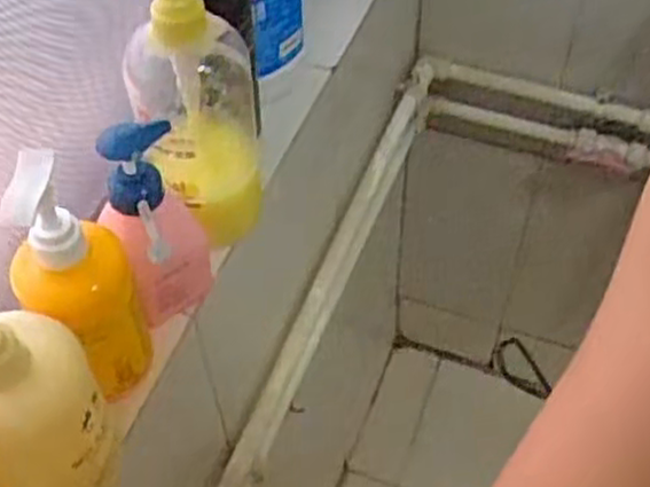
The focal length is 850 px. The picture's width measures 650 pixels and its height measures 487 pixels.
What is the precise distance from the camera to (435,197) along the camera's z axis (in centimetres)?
154.9

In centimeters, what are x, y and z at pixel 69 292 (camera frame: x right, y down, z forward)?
(-15.4, 3.0, 51.6)

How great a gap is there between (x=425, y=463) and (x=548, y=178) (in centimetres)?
67.5

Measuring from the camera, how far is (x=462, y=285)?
1686 mm

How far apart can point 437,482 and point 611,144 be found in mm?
789

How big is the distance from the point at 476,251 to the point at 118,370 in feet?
3.833

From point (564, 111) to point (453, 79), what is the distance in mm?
157

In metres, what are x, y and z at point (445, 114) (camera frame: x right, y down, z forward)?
(0.171, -0.184, 1.213)

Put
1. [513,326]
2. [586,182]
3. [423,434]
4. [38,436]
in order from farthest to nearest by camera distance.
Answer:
[423,434] → [513,326] → [586,182] → [38,436]

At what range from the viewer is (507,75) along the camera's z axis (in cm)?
115.4

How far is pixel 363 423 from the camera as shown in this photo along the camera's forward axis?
1661mm

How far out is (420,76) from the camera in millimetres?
1174

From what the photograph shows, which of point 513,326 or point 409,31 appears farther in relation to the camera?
point 513,326

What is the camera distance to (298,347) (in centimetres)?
89.0

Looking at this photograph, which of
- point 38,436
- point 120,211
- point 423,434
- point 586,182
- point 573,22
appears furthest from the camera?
point 423,434

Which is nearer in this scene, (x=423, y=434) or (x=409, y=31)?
(x=409, y=31)

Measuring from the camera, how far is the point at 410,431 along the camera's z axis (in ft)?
5.511

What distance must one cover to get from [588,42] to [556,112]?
0.347ft

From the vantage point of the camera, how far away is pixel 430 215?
1.568 meters

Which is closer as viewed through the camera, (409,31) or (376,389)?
(409,31)

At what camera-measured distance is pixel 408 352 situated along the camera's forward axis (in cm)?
172.1

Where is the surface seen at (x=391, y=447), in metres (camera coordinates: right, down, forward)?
(0.129, 0.397, 1.658)

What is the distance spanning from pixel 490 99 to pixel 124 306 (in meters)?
0.792
